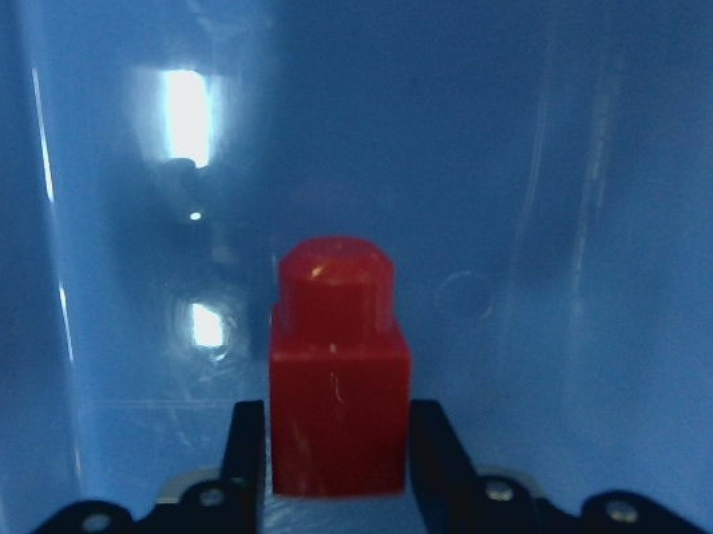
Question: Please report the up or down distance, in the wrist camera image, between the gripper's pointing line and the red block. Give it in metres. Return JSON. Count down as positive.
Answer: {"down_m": -0.029}

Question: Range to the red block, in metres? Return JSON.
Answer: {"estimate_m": 0.138}

